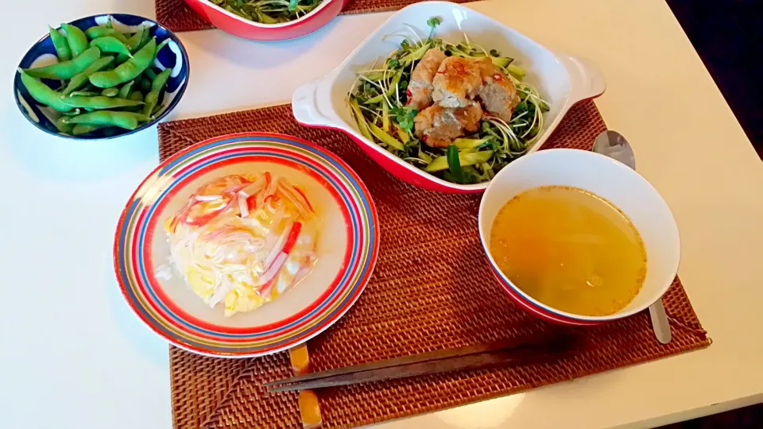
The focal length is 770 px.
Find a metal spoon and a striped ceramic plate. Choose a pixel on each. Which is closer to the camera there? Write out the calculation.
Metal spoon: at (628, 158), depth ≈ 56.7 cm
Striped ceramic plate: at (290, 307), depth ≈ 50.4 cm
Comparison: 50.4 < 56.7
Closer to the camera: striped ceramic plate
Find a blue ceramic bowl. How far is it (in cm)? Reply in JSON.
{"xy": [123, 25], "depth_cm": 60.4}
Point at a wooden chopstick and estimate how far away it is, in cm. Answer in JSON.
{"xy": [427, 365], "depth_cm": 48.4}
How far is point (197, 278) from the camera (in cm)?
50.1
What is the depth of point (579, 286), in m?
0.49
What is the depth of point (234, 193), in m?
0.52
